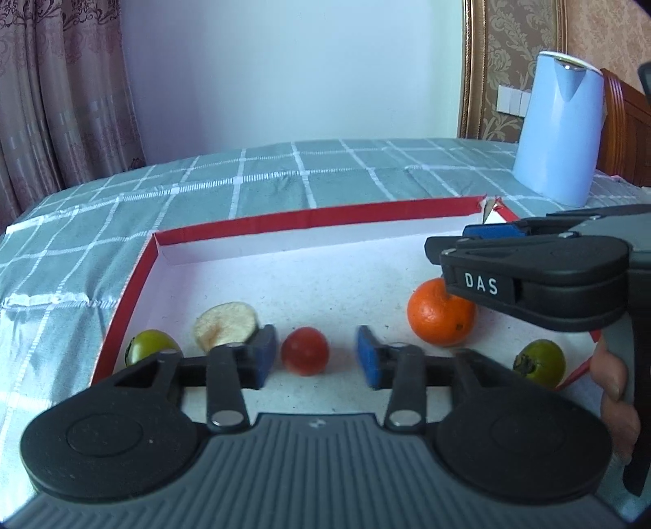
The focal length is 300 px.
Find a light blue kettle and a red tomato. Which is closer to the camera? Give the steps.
Light blue kettle: at (557, 130), depth: about 31.6 cm
Red tomato: at (305, 356), depth: about 15.2 cm
Comparison: 15.2 < 31.6
Answer: red tomato
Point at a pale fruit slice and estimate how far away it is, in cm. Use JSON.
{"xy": [226, 326], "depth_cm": 15.1}
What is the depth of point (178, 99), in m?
0.962
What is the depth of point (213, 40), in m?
0.823
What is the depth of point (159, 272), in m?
0.233
